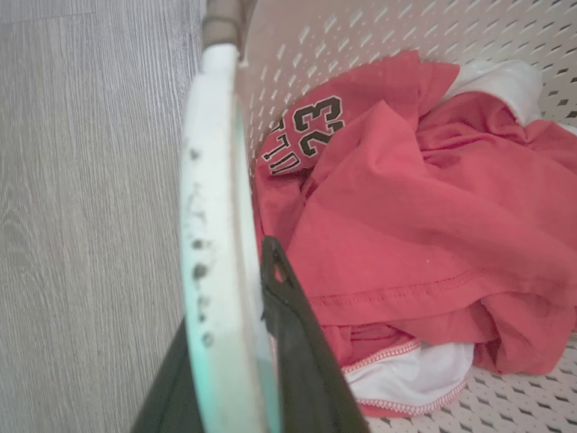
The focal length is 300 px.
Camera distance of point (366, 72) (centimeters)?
15.6
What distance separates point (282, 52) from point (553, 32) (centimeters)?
16.5
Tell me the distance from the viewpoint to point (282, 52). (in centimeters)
12.3
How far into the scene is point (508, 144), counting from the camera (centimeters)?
17.6
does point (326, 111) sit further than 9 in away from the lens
No
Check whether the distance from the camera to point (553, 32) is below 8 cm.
No
